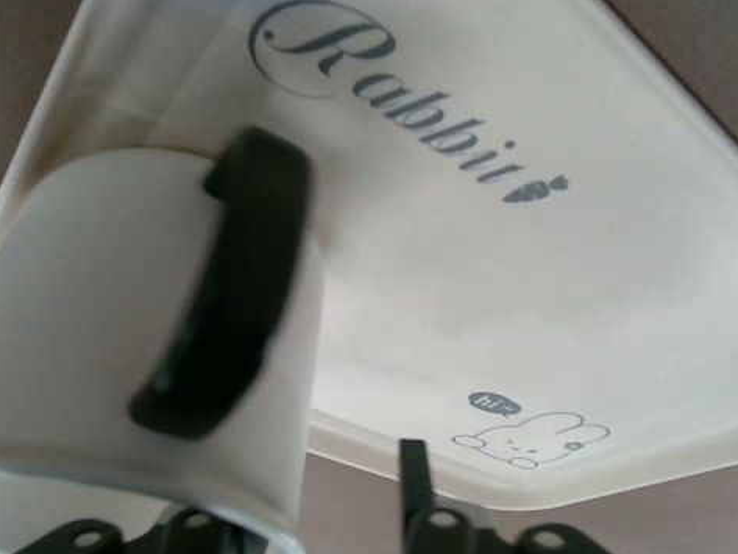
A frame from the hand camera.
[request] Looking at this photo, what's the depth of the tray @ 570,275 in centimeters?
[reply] 18.9
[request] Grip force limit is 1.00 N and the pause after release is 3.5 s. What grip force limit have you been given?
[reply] 1.00 N
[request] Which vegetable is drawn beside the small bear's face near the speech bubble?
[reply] The face is a rabbit's, with no vegetable beside it
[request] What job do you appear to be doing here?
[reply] Handling a cup at a tray
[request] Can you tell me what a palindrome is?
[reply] A palindrome is a word or phrase that reads the same forwards and backwards.
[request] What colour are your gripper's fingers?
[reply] My gripper's fingers are black.
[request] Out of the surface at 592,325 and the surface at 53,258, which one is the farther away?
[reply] surface at 592,325
